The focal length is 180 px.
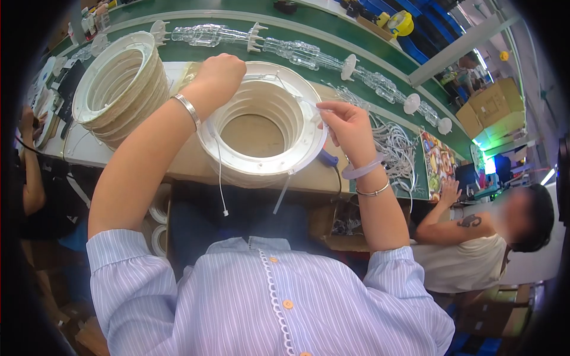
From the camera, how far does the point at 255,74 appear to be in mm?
300

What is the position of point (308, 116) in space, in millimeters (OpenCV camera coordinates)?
(29, -118, 326)

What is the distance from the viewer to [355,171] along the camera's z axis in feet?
0.85

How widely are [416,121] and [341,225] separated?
0.69 metres

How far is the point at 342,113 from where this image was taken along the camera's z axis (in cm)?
26.1

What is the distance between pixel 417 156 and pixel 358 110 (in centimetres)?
55.1

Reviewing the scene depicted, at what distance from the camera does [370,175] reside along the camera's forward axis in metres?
0.25

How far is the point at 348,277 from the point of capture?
225 millimetres

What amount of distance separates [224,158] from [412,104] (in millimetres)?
760

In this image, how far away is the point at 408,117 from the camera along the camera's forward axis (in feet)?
2.19

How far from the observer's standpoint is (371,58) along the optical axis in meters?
0.66

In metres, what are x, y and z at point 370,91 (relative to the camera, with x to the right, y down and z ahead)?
(0.301, -0.342, 0.609)

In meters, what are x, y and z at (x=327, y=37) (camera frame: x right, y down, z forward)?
(0.151, -0.612, 0.600)

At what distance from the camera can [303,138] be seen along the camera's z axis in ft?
1.01

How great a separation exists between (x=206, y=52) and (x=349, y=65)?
1.559 feet

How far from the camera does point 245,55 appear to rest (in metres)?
0.47

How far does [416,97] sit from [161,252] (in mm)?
1529
